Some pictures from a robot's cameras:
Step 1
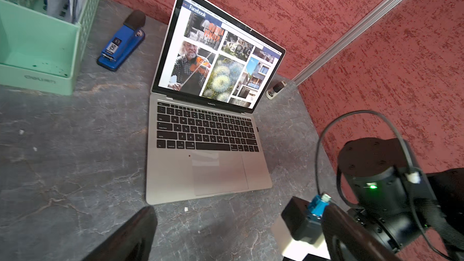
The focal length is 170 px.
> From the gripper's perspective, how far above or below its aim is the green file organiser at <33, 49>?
up by 49 millimetres
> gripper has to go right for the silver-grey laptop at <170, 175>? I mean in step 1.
nope
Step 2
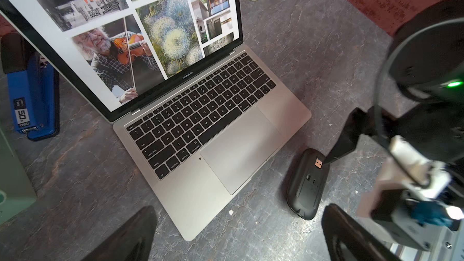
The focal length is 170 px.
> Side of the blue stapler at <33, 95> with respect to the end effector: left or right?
left
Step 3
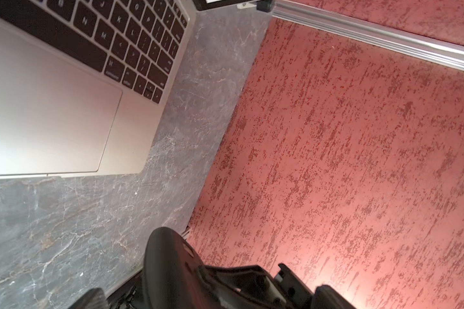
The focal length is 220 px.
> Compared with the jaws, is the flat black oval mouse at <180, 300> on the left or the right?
left
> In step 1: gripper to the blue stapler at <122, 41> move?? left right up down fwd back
left by 242 millimetres, then up by 52 millimetres, then forward by 323 millimetres
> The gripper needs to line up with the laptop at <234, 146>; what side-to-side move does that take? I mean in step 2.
left by 8 millimetres
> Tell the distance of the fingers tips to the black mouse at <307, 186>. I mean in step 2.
229 millimetres
